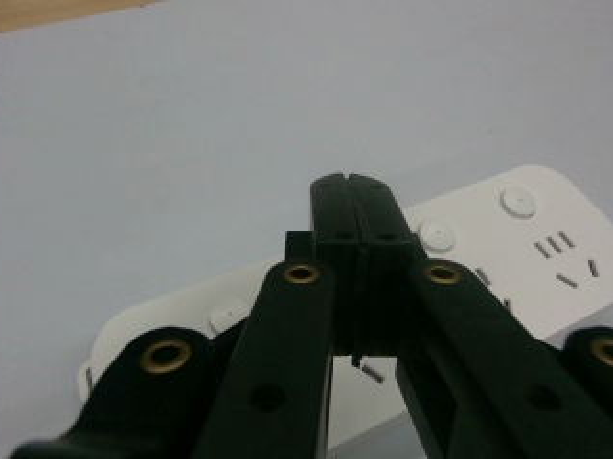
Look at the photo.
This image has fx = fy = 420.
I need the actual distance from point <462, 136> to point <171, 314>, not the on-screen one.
7.5 inches.
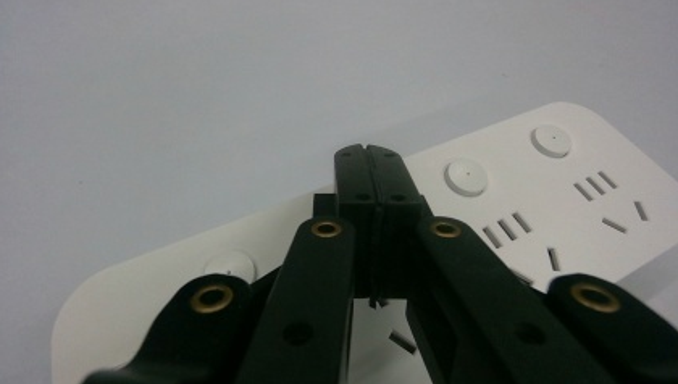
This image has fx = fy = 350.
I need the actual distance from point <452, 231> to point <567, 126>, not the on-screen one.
4.0 inches.
